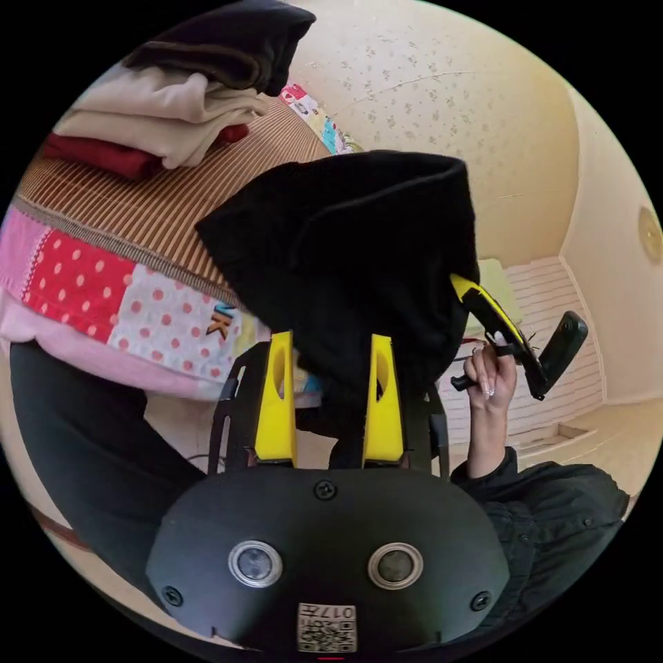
Compared with the surface at column 286, row 485, is the surface at column 191, row 193 farther from the camera? Answer in JSON. Answer: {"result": true}
Estimate depth: the surface at column 243, row 436. Use centimeters. Answer in JSON. Answer: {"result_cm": 6.5}
Is it the surface at column 237, row 317 or the surface at column 235, row 409 that's farther from the camera? Answer in JSON. Answer: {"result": "surface at column 237, row 317"}
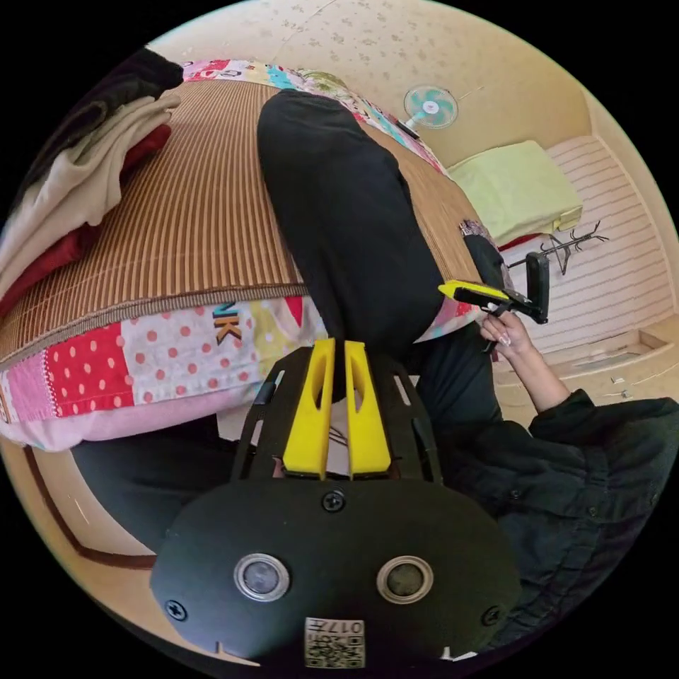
Compared with the surface at column 299, row 400, is the surface at column 238, row 217 farther from the camera? Answer in JSON. Answer: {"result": true}
Estimate depth: the surface at column 218, row 207. Use centimeters. Answer in JSON. Answer: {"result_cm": 16.4}
Is it the surface at column 224, row 288 or the surface at column 317, row 484 that's farther from the camera? Answer in JSON. Answer: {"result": "surface at column 224, row 288"}
